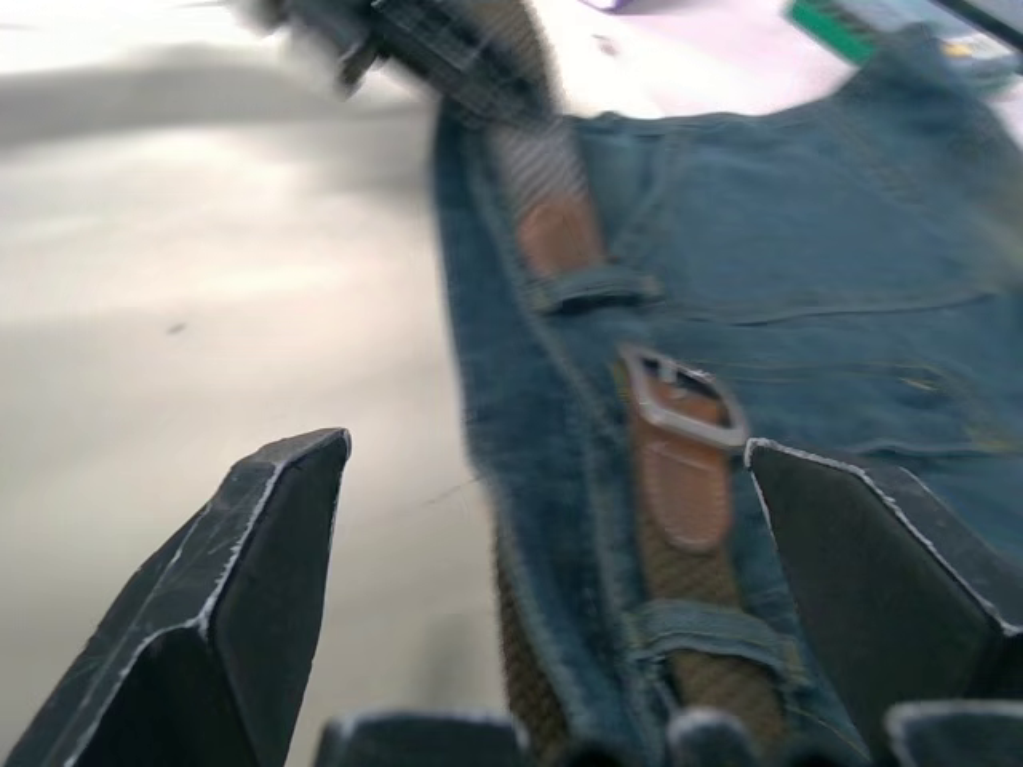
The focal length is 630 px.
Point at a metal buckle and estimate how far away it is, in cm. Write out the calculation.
Position in the image: (644, 363)
Edges: (630, 380), (744, 420)
Size in pixels = √((744 − 630)² + (420 − 380)²) = 121 px
True size ≈ 4.1 cm
Distance from the camera = focal length × true size ÷ size in pixels = 630 × 4.1 ÷ 121 = 21.3 cm
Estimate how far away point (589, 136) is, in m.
0.321
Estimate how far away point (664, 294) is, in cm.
25.6
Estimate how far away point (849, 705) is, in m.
0.077
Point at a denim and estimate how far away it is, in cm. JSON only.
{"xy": [822, 251], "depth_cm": 29.8}
